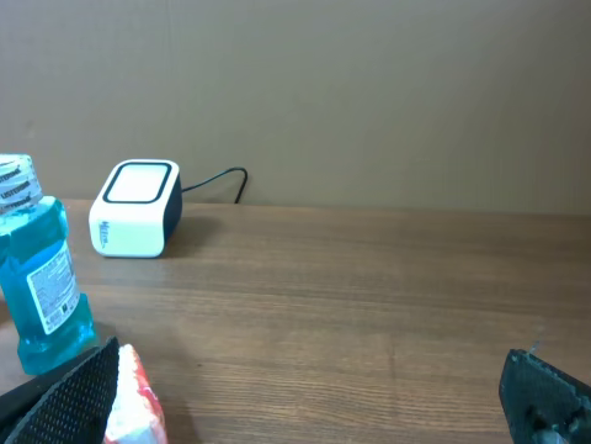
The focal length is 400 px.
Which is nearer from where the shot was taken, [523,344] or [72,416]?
[72,416]

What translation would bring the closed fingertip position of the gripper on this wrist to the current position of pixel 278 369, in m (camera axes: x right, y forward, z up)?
(-0.017, 0.239, -0.088)

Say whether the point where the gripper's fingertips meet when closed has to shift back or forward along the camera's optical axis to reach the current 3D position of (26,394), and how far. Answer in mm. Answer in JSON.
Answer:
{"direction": "back", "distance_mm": 25}

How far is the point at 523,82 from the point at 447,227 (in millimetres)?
224

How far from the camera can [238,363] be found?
1.116 feet

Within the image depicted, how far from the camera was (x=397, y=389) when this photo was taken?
31.3 cm

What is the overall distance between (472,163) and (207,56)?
0.414m

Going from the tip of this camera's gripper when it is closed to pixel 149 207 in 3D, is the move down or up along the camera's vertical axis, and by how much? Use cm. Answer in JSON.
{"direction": "up", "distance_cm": 5.1}

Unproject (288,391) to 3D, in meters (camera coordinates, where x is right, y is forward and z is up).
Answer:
(-0.005, 0.313, -0.133)

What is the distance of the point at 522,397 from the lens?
0.084m

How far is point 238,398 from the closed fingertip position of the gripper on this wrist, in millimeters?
240

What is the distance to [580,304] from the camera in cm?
40.8

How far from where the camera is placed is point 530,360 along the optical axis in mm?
83

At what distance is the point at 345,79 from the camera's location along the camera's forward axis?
55.4cm

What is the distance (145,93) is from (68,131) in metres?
0.144

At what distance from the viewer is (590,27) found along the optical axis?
499mm

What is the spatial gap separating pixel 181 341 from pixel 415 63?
453 millimetres

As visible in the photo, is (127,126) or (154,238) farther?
(127,126)

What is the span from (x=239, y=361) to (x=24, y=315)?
16.7cm

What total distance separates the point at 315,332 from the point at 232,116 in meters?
0.355

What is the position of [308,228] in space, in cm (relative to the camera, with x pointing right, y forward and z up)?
(1.9, 56.4, -1.0)

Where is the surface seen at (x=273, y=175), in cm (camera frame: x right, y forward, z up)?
(-3.3, 62.6, 7.2)

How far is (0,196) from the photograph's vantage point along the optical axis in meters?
0.277

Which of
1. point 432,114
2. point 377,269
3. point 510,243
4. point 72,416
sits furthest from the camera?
point 432,114

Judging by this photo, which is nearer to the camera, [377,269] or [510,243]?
[377,269]

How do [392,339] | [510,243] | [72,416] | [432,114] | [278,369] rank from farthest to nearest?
[432,114], [510,243], [392,339], [278,369], [72,416]

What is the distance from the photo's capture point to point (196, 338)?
14.46 inches
